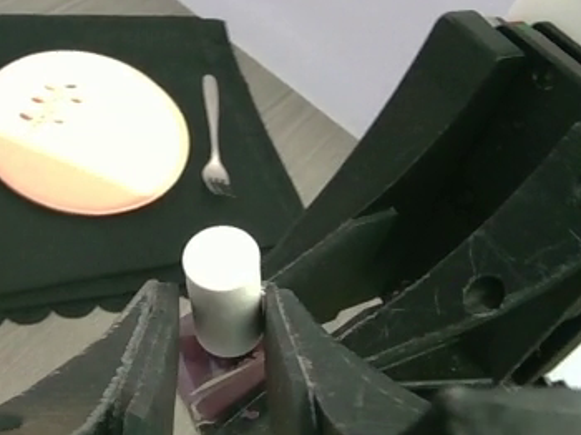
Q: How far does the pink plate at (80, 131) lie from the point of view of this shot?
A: 63.1 cm
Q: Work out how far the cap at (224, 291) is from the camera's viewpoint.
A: 12.9 cm
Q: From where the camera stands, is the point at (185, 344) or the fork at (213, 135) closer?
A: the point at (185, 344)
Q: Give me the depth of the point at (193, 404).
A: 15.7 cm
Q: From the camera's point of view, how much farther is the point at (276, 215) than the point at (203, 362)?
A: 51.8 cm
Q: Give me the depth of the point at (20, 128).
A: 60.5 cm
